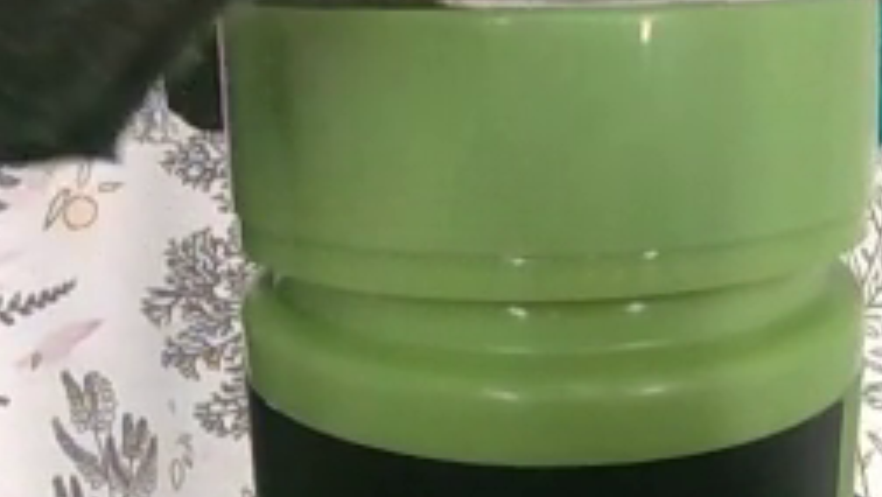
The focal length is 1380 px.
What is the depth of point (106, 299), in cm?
29.3
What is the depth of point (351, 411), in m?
0.095
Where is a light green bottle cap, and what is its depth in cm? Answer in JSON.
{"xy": [530, 141], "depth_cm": 8.5}
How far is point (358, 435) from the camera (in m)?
0.095
